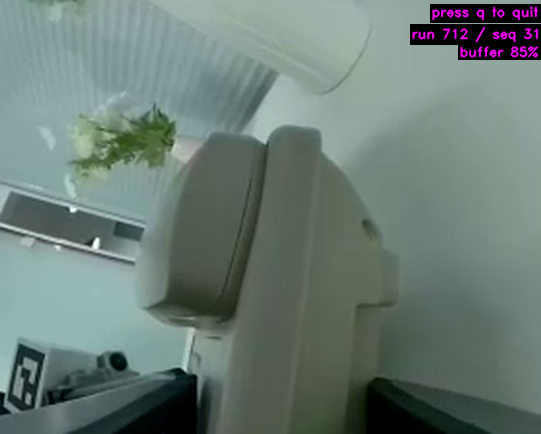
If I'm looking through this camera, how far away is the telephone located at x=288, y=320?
6.2 centimeters
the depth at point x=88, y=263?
183.9 centimeters
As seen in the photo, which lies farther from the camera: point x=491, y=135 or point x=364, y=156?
point x=364, y=156
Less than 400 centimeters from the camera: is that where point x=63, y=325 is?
yes
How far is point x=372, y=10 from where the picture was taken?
23.4 centimeters
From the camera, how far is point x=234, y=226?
6.9 centimeters
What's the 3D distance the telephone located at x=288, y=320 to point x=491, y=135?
12.0 centimeters
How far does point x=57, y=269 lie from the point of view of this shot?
173.8 centimeters
